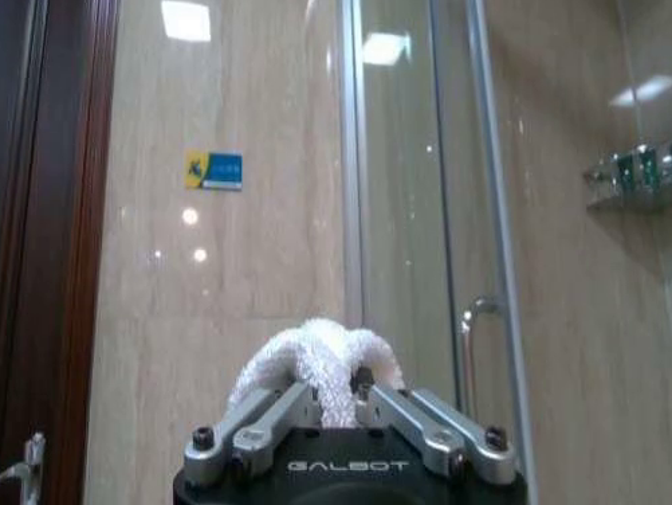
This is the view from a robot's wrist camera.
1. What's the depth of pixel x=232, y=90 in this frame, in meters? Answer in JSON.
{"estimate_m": 0.964}
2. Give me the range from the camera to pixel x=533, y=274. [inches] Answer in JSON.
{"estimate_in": 43.3}
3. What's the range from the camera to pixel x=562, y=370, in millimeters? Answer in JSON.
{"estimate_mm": 1070}
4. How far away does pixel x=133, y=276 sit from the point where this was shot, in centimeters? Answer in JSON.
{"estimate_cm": 84.5}
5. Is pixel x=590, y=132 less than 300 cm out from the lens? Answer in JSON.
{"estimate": true}
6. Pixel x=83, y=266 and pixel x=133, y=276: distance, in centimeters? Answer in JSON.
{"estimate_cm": 8.9}
